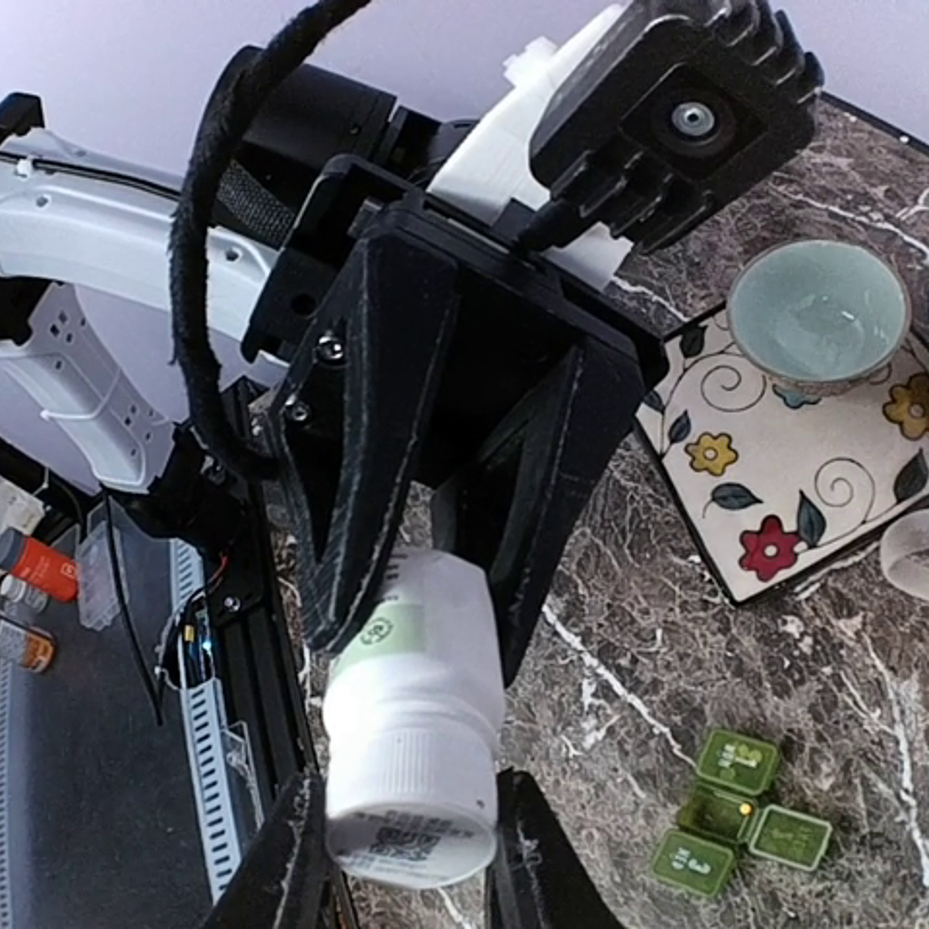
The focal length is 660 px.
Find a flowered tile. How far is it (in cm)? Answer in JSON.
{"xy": [784, 479], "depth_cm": 37.1}
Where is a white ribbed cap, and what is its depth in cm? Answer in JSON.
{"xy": [411, 792], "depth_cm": 7.7}
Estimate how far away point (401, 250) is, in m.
0.128
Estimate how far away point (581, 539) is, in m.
0.439
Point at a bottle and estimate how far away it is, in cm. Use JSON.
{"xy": [415, 691], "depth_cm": 9.1}
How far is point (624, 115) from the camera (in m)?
0.099
